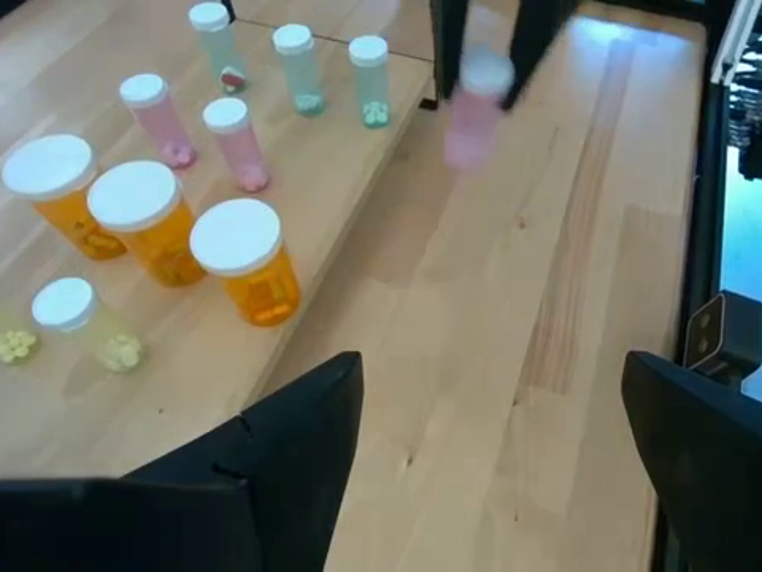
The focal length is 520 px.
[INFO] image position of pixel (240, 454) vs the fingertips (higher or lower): lower
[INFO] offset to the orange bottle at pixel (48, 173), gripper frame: 22.8 cm left, 2.1 cm up, 18.8 cm forward
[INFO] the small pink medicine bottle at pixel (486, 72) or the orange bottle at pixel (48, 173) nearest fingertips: small pink medicine bottle
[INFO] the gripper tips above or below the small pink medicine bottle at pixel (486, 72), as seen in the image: below
